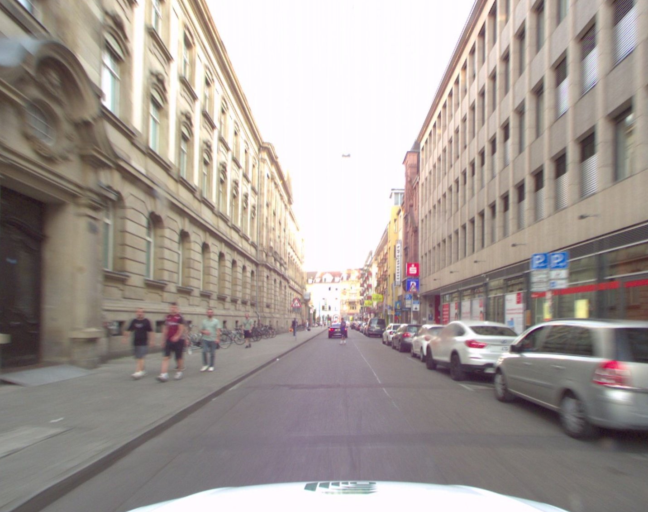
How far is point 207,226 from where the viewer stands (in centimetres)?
2453

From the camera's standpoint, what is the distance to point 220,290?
2887cm

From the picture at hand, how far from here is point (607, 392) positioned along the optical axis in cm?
502

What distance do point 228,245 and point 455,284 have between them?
15437mm

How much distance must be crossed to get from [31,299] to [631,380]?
39.2 ft

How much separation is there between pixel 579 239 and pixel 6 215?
52.1ft

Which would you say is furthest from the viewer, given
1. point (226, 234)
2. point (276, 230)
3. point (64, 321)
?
point (276, 230)

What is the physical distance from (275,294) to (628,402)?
4212 cm

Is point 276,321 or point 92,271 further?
point 276,321

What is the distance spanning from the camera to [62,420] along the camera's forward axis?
246 inches

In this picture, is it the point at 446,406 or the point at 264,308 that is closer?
the point at 446,406

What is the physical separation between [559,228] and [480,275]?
8.28 metres

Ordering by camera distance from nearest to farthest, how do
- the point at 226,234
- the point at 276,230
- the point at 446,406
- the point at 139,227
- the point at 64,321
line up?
1. the point at 446,406
2. the point at 64,321
3. the point at 139,227
4. the point at 226,234
5. the point at 276,230

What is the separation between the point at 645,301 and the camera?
12.8 meters

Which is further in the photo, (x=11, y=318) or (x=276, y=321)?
(x=276, y=321)

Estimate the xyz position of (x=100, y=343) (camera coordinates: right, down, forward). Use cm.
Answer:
(-624, 246, 1221)

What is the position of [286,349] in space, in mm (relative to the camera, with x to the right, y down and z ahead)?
(-1986, 5062, 23359)

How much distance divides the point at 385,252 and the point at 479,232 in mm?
43611

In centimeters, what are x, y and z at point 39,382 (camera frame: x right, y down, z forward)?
(-575, 256, 877)

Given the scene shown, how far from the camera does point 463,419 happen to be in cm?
656

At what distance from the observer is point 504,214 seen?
2181 cm

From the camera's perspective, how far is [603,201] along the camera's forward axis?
13.2 m

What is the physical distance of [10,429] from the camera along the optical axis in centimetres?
570
